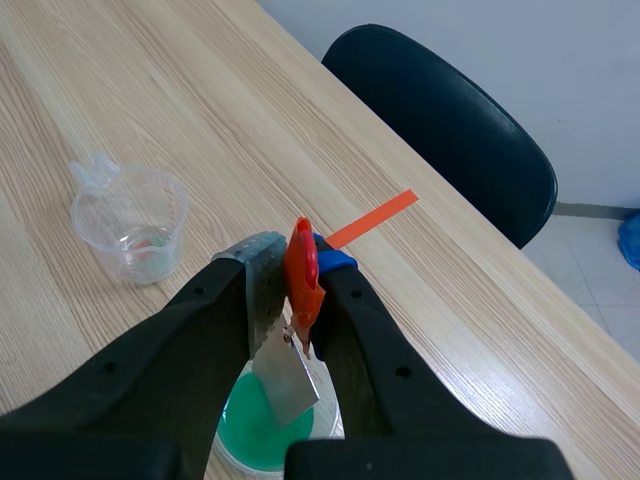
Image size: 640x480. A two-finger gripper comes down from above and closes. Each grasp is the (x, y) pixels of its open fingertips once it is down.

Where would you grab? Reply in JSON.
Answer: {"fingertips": [[69, 224], [119, 215]]}

